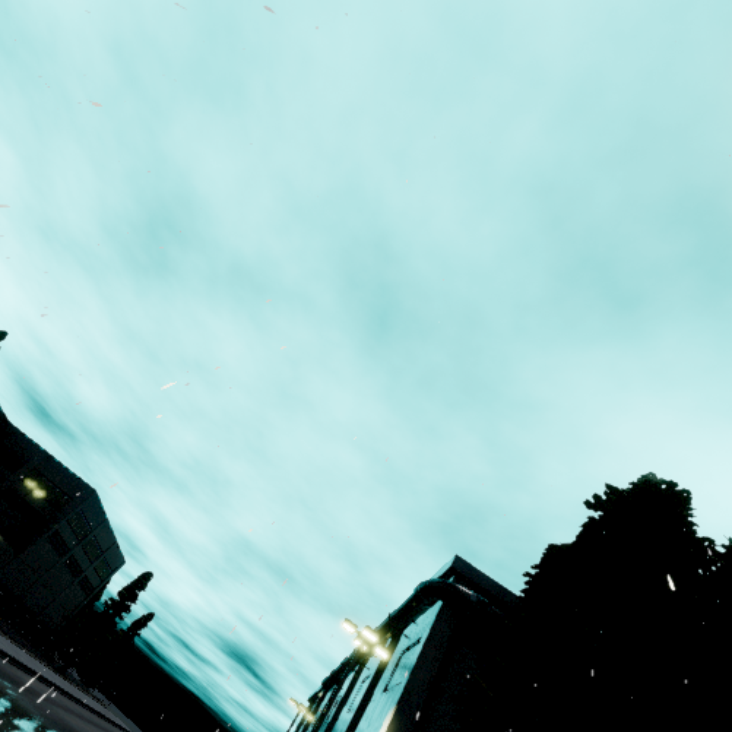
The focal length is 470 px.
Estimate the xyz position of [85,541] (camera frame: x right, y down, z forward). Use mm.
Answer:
(-37166, 23321, 58501)

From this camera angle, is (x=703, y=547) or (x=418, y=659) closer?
(x=703, y=547)

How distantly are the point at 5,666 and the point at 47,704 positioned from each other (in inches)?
131

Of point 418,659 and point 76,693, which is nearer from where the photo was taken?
point 418,659

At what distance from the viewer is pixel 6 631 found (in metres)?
38.3

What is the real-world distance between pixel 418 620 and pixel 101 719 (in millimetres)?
42731

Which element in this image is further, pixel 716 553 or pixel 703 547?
pixel 703 547

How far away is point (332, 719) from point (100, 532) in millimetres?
43223

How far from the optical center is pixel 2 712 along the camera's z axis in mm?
15395

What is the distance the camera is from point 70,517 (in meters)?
53.7

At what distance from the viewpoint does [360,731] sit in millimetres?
25470

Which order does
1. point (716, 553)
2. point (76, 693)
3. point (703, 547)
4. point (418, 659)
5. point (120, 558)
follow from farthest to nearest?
1. point (120, 558)
2. point (76, 693)
3. point (418, 659)
4. point (703, 547)
5. point (716, 553)

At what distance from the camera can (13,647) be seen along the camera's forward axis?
34.8 m

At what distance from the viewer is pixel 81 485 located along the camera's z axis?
180 feet

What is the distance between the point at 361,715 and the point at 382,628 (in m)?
4.82

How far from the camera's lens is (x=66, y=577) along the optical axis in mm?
59307

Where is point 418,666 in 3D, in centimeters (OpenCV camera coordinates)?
(231, 1379, 2083)

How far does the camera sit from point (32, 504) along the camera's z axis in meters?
52.1

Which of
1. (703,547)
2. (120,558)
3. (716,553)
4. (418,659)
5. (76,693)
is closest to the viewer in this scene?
(716,553)

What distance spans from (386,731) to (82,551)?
5723cm

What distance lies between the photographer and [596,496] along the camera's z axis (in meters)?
14.3

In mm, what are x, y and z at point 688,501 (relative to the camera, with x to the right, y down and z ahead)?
(9421, 4069, 14158)

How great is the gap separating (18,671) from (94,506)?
31200 millimetres
